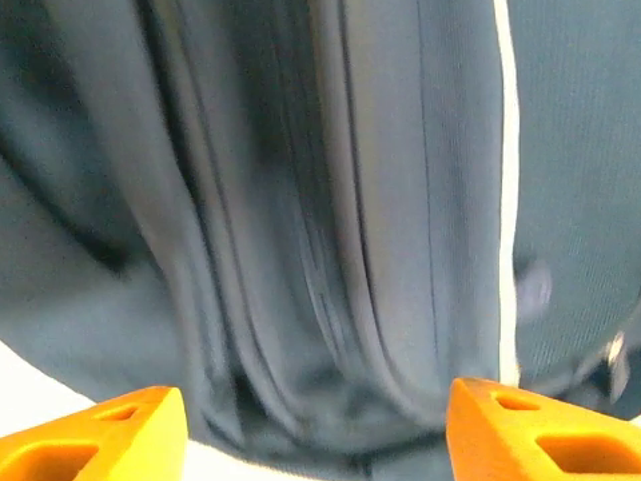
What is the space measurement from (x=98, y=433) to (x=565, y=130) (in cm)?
16.6

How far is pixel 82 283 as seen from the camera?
14.3 centimetres

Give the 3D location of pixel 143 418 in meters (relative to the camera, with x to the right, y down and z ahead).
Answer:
(-0.026, 0.027, 0.078)

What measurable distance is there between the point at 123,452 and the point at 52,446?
0.47 inches

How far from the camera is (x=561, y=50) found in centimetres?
16.2

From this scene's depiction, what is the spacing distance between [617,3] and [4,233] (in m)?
0.196

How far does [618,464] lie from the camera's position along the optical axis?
7.0 cm

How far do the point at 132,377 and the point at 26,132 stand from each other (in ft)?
0.256

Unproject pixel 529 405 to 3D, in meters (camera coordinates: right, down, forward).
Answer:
(0.032, 0.025, 0.081)

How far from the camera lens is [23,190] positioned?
0.435ft

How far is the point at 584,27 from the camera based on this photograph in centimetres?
16.3

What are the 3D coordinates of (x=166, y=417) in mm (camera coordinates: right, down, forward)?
(-25, 29, 86)

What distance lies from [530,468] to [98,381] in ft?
0.432

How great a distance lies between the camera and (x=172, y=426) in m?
0.089

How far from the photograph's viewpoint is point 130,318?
0.152m

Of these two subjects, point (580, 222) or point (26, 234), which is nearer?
point (26, 234)

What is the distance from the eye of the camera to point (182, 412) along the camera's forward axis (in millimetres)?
96

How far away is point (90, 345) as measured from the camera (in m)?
0.150

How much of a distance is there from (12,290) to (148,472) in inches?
3.26
